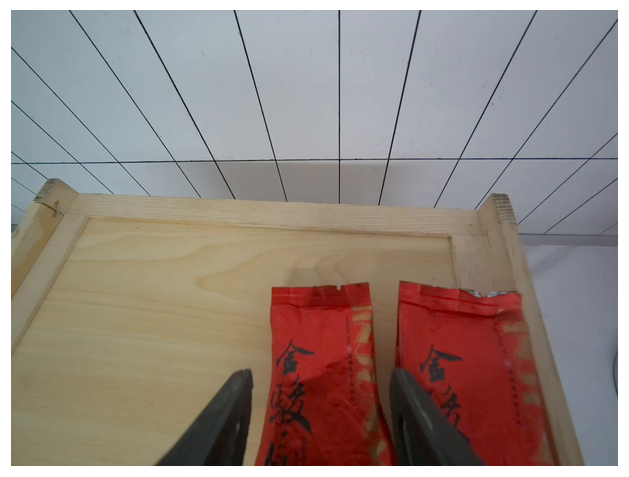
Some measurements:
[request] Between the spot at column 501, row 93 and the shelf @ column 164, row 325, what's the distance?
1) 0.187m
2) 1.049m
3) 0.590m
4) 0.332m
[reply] 4
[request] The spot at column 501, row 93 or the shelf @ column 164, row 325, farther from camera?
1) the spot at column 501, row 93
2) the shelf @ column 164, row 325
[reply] 1
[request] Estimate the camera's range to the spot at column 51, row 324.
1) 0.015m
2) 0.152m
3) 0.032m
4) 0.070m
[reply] 2
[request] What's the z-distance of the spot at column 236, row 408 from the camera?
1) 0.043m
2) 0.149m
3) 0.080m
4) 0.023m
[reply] 3
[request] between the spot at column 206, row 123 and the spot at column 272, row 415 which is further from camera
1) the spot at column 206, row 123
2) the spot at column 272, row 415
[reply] 1
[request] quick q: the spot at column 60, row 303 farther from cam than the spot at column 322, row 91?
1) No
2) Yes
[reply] 1
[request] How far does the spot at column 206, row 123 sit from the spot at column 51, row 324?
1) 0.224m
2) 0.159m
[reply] 1
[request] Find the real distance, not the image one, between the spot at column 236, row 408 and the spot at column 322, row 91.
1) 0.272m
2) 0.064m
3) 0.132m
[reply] 1
